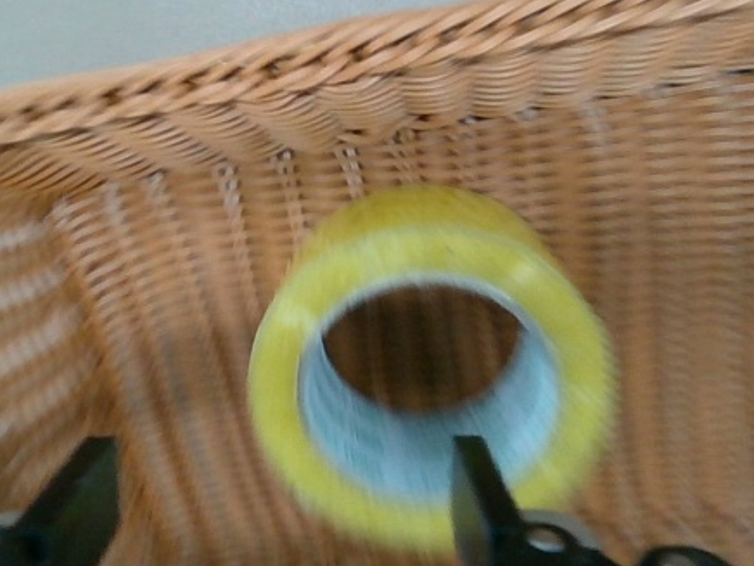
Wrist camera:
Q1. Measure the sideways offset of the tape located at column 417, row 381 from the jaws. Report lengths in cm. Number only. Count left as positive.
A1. -4.5

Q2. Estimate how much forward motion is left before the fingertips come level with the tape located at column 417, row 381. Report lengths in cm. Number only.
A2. 9.5

